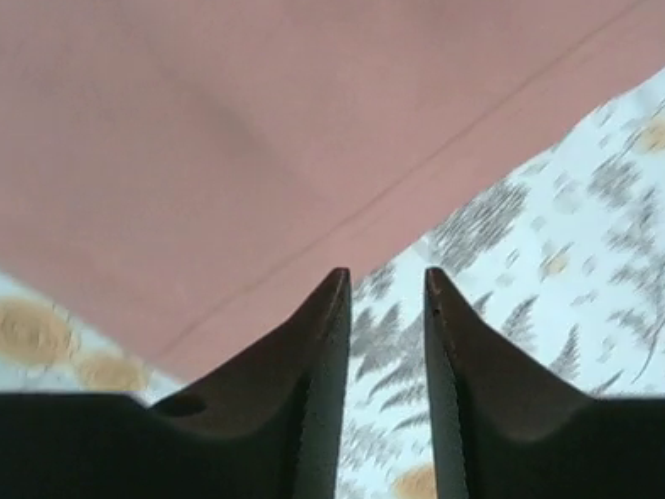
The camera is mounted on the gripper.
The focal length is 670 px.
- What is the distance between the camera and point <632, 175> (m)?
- 0.236 m
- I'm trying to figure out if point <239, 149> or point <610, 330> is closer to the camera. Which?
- point <239, 149>
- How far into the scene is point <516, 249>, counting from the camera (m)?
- 0.259 m
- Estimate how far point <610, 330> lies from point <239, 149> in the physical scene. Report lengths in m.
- 0.181 m
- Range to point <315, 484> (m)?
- 0.092 m
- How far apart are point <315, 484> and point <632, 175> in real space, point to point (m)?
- 0.193 m
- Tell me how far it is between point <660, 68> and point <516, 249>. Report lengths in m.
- 0.086 m
